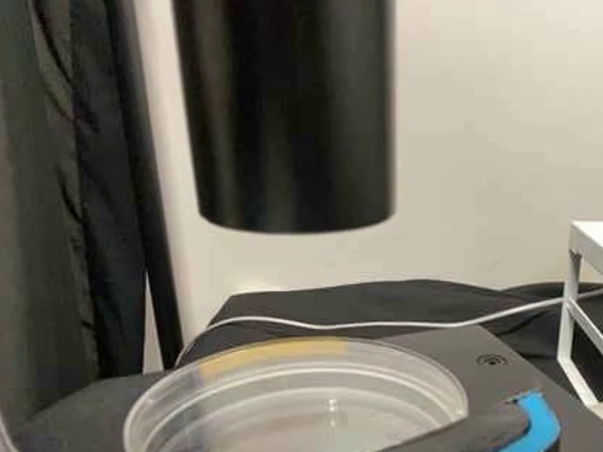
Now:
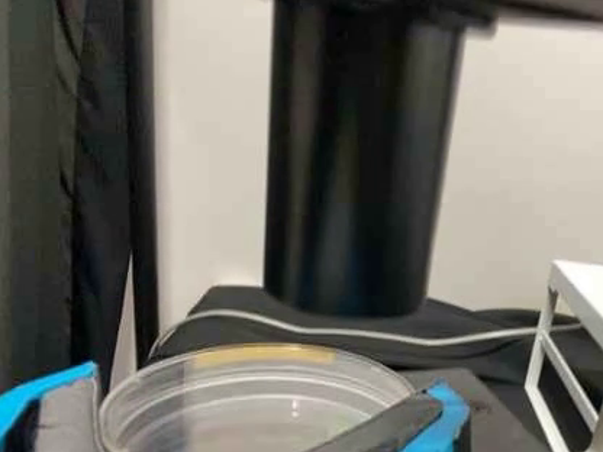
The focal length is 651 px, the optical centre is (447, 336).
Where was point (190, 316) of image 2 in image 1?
[212, 325]
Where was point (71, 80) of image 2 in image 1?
[65, 102]
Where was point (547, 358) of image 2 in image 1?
[577, 325]
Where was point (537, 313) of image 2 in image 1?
[561, 284]
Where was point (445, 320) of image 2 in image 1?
[469, 301]
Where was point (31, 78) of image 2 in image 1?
[23, 104]
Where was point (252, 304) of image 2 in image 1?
[271, 308]
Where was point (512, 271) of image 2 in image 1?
[533, 245]
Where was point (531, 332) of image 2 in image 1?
[557, 302]
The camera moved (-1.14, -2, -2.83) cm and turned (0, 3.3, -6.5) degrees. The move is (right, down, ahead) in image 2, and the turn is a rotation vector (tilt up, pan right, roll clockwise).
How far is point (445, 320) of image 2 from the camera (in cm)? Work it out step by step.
Same point in image 1: (469, 301)
Lens distortion: small
With the camera's turn undone = (469, 301) rotated by (0, -3.3, 6.5) degrees = (435, 302)
Disparity in y = 302 - 320 = -18 px
Pixels from centre = 302 - 336 = -34 px
Depth = (focal length * move down - pixels from centre * move ahead) / disparity = (651 * (-2) - (-34) * (-2.83)) / (-18) = (-1302 - 96.22) / (-18) = -1398.22 / (-18) = 77.7 cm
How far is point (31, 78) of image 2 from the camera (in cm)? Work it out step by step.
Same point in image 1: (23, 104)
Lens distortion: small
With the camera's turn undone = (23, 104) rotated by (0, -3.3, 6.5) degrees = (-2, 44)
Disparity in y = 44 - 78 = -34 px
Pixels from centre = 44 - 336 = -292 px
Depth = (focal length * move down - pixels from centre * move ahead) / disparity = (651 * (-2) - (-292) * (-2.83)) / (-34) = (-1302 - 826.36) / (-34) = -2128.36 / (-34) = 62.6 cm
